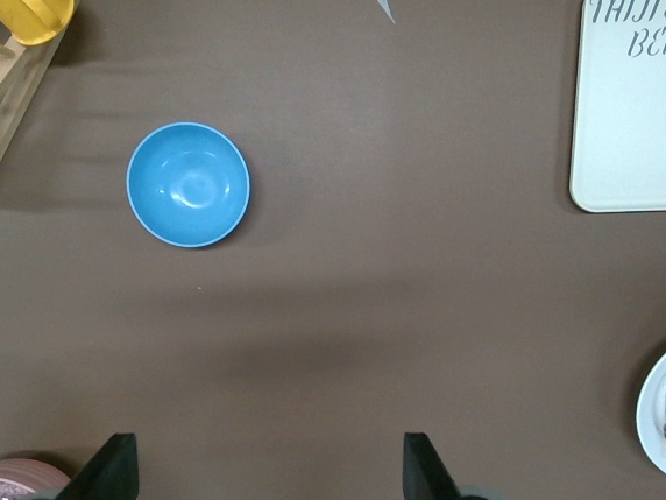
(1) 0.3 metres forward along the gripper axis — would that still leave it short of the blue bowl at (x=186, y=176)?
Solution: yes
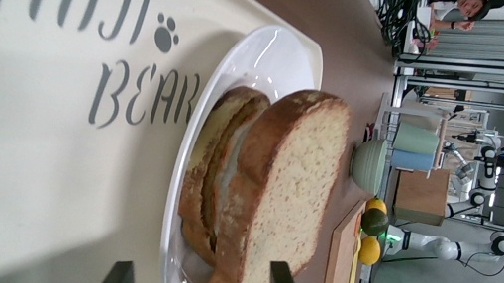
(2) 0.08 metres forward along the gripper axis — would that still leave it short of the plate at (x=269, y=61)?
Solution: yes
